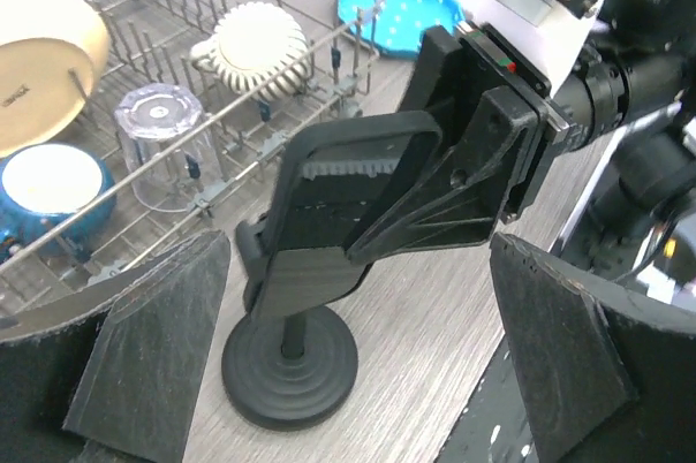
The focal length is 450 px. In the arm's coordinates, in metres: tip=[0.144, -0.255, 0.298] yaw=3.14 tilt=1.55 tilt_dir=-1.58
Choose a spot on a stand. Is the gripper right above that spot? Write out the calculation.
Stand: at (290, 370)
Going straight down, the gripper lands at: (319, 422)
Offset right in the image ≈ -0.027 m
Offset up in the image ≈ 0.038 m
Image right, in the arm's axes = (cos(yaw), sin(yaw)) = (cos(3.14), sin(3.14)) = (-1.000, 0.002)
Image up, in the arm's axes = (-sin(yaw), cos(yaw)) = (-0.002, -1.000)
Move = offset right · image right + offset up · image up = -0.027 · (-1.000, 0.002) + 0.038 · (-0.002, -1.000) = (0.027, -0.038) m
Target = tip + move = (0.144, -0.255) + (0.027, -0.038) = (0.171, -0.293) m
Distance to move = √(0.027² + (-0.038)²) = 0.047 m
Lined up (within 0.02 m)? 0.047 ≥ 0.02, so no
